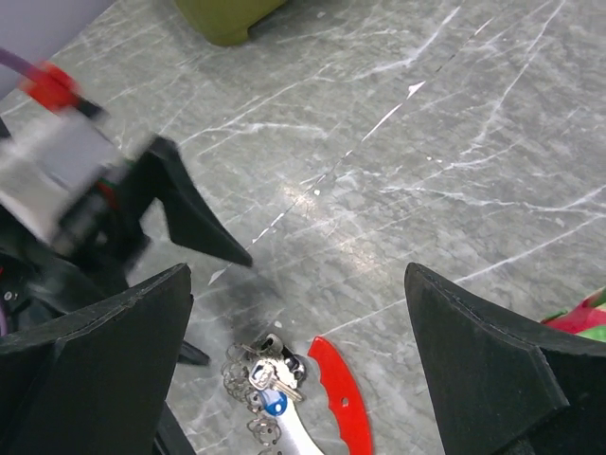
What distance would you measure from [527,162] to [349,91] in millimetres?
206

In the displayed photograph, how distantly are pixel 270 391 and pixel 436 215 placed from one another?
229mm

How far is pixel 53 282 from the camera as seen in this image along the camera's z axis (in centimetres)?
19.2

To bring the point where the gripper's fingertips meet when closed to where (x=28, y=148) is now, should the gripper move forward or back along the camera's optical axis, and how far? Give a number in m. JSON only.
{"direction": "forward", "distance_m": 0.022}

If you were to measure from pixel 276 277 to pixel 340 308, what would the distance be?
73mm

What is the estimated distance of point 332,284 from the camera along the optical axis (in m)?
0.364

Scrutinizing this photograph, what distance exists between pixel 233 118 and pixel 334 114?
0.129m

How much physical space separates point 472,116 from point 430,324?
0.334 meters

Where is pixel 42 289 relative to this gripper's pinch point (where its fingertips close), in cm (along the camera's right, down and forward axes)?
(-13.4, 1.5, 4.3)

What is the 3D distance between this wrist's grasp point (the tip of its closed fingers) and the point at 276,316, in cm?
23.0

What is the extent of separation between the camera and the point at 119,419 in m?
0.094

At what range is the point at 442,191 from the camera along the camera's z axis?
1.211ft

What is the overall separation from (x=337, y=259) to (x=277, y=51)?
29.2 centimetres

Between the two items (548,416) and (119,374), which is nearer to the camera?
(548,416)

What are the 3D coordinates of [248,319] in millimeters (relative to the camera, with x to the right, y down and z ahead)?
(-61, 94, 372)

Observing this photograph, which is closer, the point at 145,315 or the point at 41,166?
the point at 145,315

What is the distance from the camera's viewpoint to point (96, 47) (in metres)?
0.580

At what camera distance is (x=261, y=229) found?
402mm

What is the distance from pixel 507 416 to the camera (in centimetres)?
7.3

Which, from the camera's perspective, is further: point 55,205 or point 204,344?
point 204,344

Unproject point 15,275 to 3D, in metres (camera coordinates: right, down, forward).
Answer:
(-0.359, 0.060, 0.449)

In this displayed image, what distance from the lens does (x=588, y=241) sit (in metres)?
0.323

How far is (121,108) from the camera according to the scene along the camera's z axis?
0.520 metres

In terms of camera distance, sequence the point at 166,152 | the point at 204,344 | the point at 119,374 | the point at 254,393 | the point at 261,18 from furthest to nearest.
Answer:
the point at 261,18 > the point at 204,344 > the point at 254,393 > the point at 166,152 > the point at 119,374

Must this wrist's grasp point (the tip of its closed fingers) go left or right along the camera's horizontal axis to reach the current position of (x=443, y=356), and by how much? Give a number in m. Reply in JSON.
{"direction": "right", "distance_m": 0.044}

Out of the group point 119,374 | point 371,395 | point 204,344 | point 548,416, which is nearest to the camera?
point 548,416

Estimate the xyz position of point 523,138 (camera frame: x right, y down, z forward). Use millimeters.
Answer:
(212, -86, 368)
